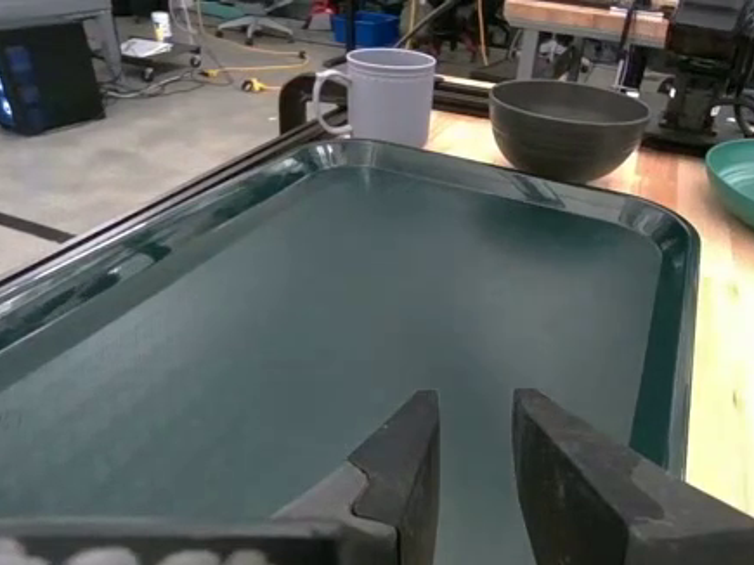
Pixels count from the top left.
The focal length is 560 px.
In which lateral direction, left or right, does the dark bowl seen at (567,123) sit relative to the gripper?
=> right
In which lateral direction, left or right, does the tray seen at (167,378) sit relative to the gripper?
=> left
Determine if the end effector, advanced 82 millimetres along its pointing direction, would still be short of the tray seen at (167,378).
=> yes
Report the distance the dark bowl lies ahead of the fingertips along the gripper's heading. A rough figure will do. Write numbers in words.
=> four hundred thirteen millimetres
